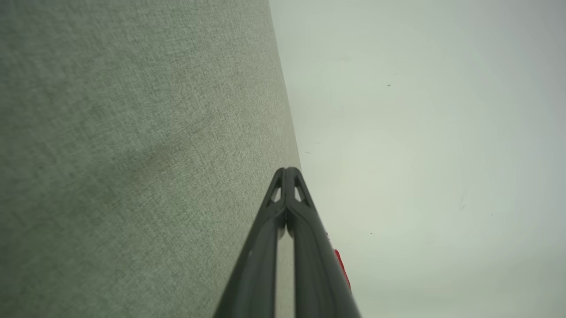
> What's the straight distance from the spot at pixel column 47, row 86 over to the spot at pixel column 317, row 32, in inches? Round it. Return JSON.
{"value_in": 17}
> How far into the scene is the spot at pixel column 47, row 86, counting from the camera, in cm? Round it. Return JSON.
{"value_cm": 8}
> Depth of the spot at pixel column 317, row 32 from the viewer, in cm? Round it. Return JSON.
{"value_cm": 43}
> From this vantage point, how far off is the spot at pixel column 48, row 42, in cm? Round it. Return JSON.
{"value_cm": 8}
